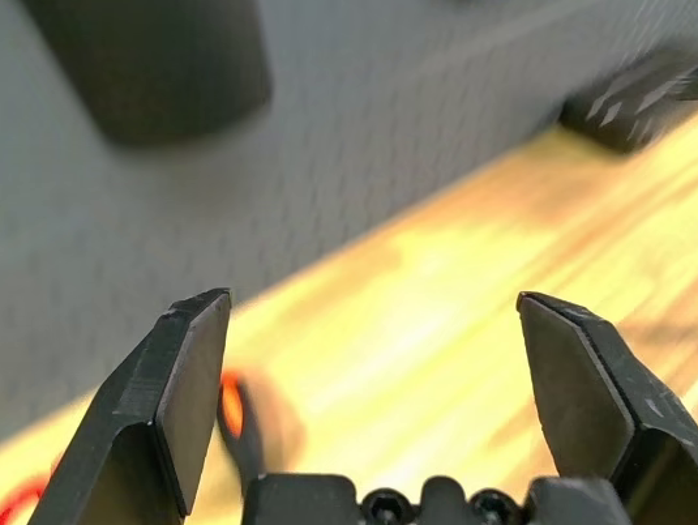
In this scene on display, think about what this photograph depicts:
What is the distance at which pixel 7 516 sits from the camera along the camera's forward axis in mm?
270

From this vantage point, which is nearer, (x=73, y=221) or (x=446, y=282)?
(x=73, y=221)

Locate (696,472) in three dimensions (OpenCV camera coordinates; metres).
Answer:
(0.047, 0.029, 0.069)

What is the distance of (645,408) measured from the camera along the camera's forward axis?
0.258 feet

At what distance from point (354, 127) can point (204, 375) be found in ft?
0.86

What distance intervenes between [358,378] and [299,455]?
6.1 cm

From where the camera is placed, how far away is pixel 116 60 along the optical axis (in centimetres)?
13.8

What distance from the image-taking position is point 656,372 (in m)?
0.31

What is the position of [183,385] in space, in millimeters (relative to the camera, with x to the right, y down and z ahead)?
(-29, 22, 89)

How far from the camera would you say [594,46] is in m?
0.47

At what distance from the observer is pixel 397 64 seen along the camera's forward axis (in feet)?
1.09

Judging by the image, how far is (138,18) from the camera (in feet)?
0.43

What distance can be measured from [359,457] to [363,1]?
257mm

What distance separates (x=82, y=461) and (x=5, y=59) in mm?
198

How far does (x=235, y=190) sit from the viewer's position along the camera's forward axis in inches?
12.01

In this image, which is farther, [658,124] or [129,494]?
[658,124]

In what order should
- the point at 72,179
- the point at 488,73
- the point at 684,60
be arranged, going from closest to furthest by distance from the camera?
the point at 72,179
the point at 488,73
the point at 684,60

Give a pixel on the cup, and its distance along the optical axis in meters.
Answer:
[141, 45], 0.136 meters
